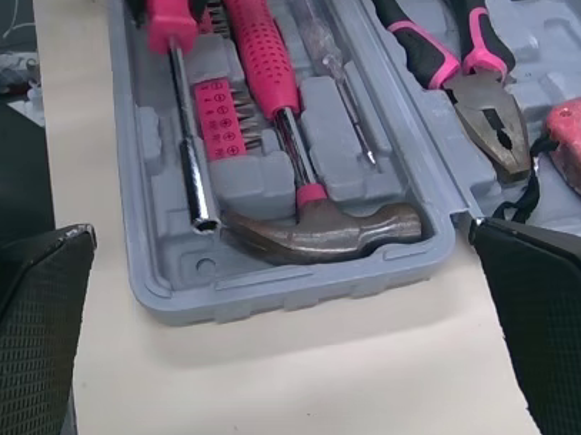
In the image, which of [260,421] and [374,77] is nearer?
[260,421]

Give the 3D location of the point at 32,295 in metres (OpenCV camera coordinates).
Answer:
(-0.034, 0.010, 0.071)

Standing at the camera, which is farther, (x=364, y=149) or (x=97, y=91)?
(x=97, y=91)

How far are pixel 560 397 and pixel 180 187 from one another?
0.566 ft

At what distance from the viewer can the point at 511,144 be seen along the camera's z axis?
243mm

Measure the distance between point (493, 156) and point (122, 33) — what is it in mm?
181

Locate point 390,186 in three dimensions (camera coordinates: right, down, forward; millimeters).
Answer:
(40, -13, 232)

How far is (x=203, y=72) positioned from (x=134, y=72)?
36mm

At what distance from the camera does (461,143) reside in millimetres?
243

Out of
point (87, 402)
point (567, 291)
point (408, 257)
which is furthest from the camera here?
point (408, 257)

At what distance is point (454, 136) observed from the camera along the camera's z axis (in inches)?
9.62

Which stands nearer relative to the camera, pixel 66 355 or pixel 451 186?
pixel 66 355

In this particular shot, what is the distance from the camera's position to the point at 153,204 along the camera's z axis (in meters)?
0.224

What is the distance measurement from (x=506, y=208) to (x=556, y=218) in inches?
0.83

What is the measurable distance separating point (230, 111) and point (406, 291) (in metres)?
0.105

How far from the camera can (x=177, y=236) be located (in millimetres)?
216

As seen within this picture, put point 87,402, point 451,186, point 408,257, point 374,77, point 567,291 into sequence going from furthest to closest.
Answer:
1. point 374,77
2. point 451,186
3. point 408,257
4. point 87,402
5. point 567,291

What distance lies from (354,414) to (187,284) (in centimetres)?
7.3

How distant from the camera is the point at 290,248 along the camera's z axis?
8.23 inches

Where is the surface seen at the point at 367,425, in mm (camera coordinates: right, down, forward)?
(25, 68, 191)

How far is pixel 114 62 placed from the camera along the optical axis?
0.843 feet

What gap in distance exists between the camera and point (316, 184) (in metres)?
0.227

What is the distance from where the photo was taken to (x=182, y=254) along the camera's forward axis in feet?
0.696
